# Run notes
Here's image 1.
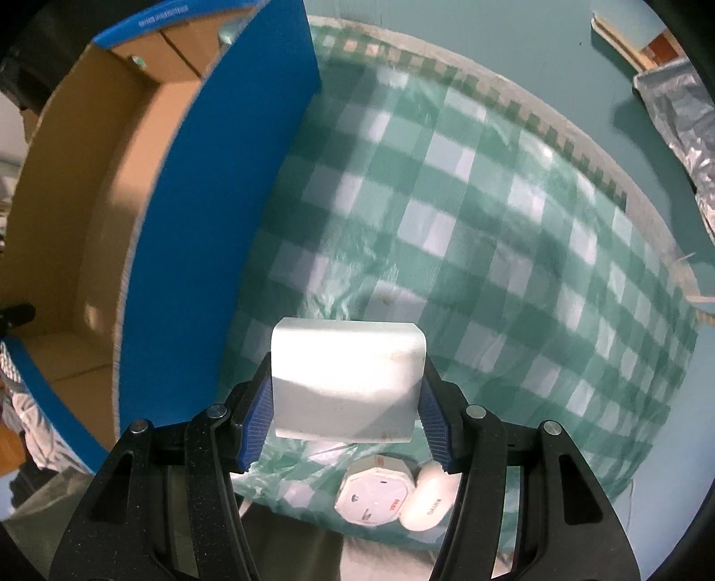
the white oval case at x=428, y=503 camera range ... 15 cm
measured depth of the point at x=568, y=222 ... 17 cm
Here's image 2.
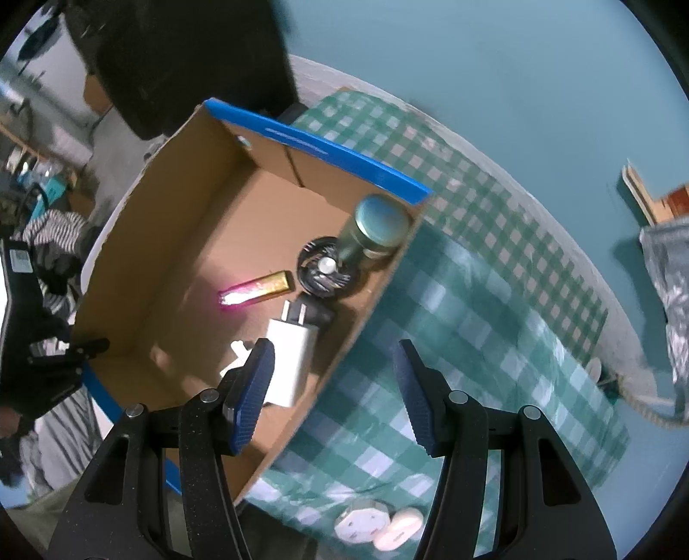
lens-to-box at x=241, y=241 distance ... 28 cm
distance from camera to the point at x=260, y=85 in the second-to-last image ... 11 cm
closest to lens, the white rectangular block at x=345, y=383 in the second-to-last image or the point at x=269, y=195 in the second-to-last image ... the white rectangular block at x=345, y=383 in the second-to-last image
